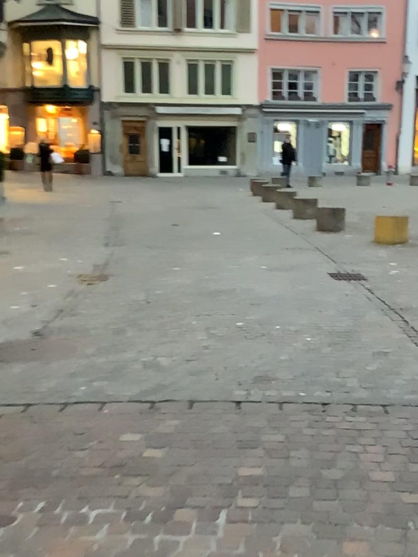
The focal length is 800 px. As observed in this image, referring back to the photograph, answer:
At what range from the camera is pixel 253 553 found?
8.78 feet

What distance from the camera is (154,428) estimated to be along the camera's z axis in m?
4.00

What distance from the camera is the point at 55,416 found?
13.9 ft

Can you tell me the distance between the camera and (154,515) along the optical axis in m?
2.99

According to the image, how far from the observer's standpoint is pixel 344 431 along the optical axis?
3.91 meters
